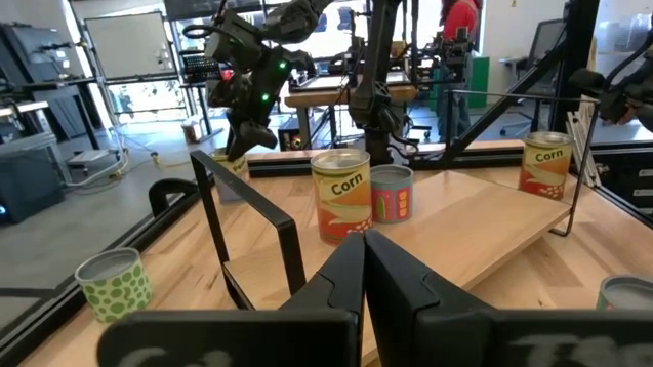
Along the camera's viewing axis, the corn can near (342, 194) is fifteen inches out.
From the camera's viewpoint, the farther of the smaller pink can near (391, 194) and the spot at (126, 104) is the spot at (126, 104).
The distance from the camera to the spot at (249, 237) minus the distance to the spot at (398, 274) comes out to seventeen inches.
From where the picture was taken, the spot at (538, 83) is about twenty-three inches away.
Of the spot at (384, 99) and the spot at (71, 317), the one in front from the camera's view is the spot at (71, 317).
As far as I can tell, the spot at (237, 165) is twenty-four inches from the camera.
